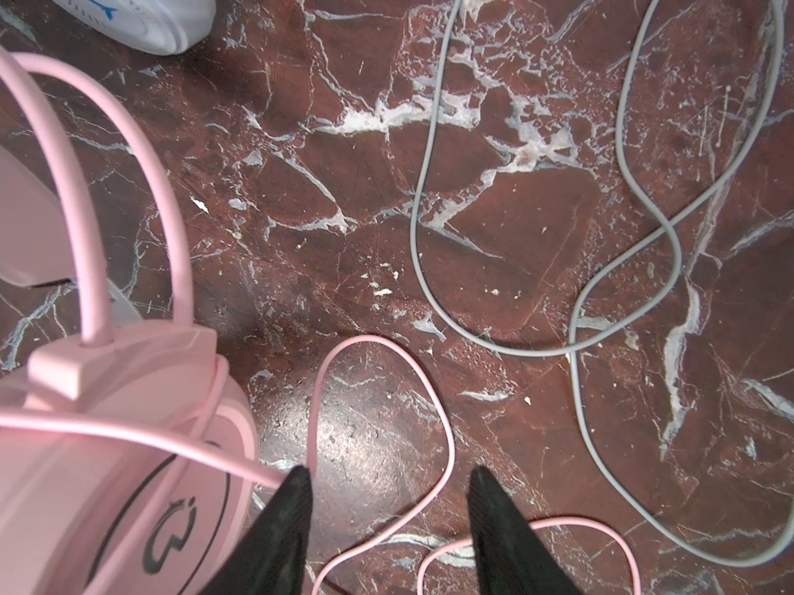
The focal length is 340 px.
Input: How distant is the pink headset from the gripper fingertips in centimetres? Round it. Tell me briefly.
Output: roughly 8 centimeters
